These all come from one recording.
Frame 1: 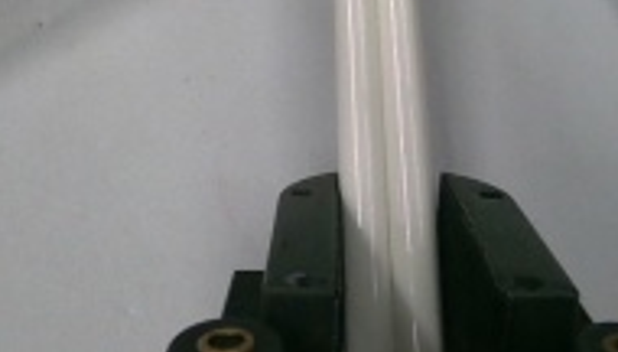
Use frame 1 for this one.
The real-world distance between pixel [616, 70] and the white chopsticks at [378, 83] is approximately 2.0 inches.
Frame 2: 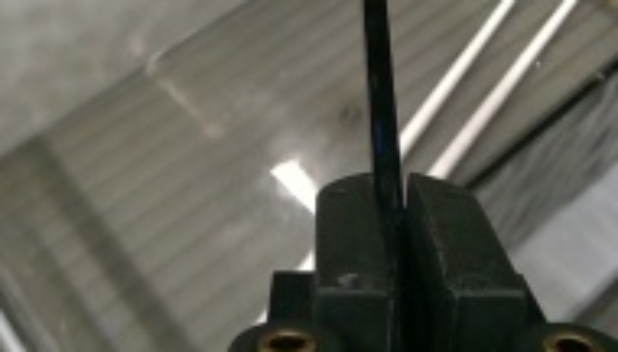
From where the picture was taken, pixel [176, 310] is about 8.8 inches away.
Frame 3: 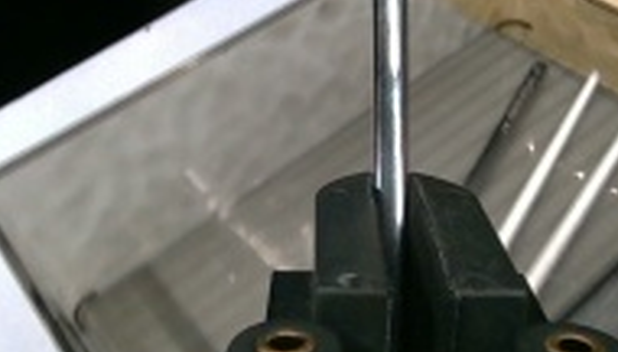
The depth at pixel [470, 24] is 13.5 inches.
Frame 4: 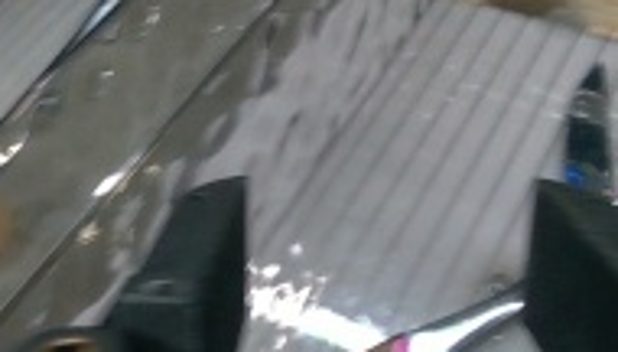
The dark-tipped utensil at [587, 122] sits 9.4 inches from the camera.
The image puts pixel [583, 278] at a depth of 3.3 inches.
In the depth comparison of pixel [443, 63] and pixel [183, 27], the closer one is pixel [183, 27].
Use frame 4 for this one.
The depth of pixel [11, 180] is 7.3 inches.
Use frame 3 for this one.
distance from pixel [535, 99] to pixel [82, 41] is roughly 13.5 inches
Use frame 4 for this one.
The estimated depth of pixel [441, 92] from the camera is 10.2 inches.
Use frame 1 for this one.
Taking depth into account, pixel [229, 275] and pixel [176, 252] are 0.4 inches apart.
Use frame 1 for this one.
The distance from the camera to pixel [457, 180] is 3.7 inches.
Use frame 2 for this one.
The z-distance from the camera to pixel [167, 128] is 10.3 inches.
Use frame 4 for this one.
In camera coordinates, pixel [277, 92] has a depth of 8.4 inches.
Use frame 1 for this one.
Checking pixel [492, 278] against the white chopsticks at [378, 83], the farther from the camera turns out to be the white chopsticks at [378, 83].
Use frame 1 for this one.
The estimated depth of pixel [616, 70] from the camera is 4.8 inches.
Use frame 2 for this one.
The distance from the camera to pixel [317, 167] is 9.8 inches.
